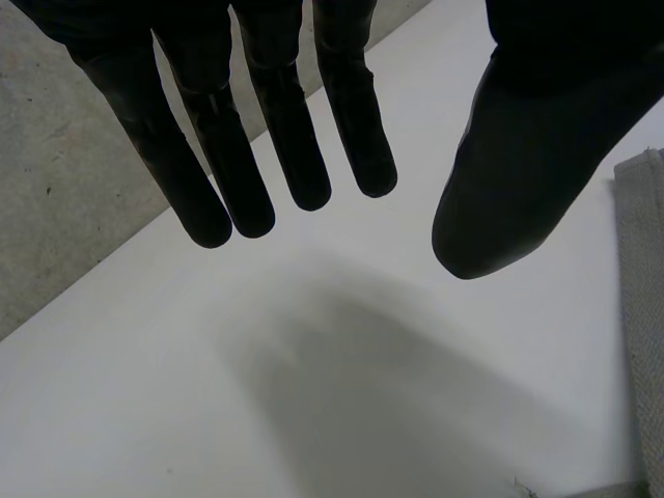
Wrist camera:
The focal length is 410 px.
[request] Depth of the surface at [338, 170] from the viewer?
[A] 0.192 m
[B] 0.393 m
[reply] B
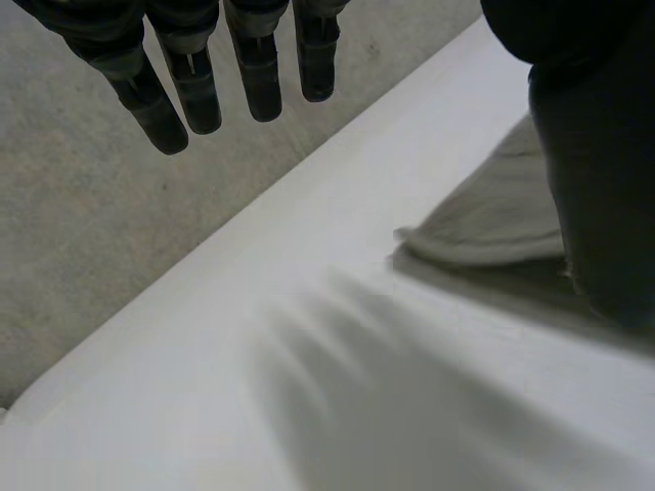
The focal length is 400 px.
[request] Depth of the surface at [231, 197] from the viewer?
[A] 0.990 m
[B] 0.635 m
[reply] B
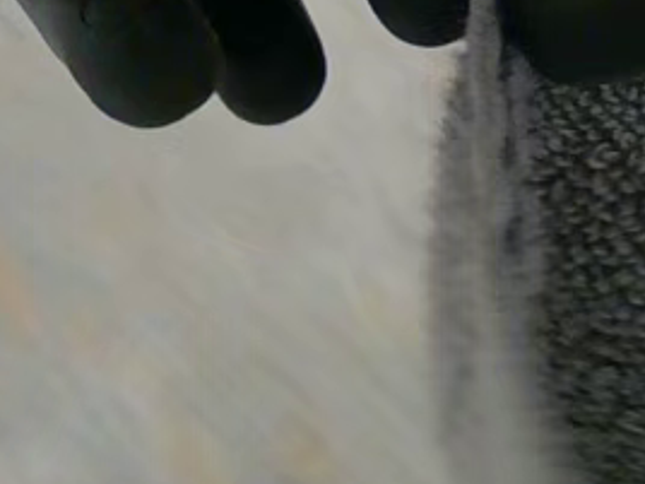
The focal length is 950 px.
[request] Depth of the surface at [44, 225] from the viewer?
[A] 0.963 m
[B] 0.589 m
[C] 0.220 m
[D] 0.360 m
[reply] B
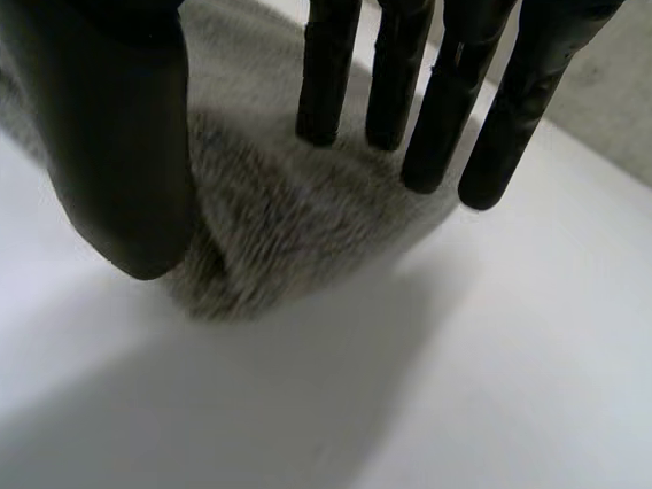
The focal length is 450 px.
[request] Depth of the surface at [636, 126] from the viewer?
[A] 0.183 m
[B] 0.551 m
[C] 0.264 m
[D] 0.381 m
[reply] B
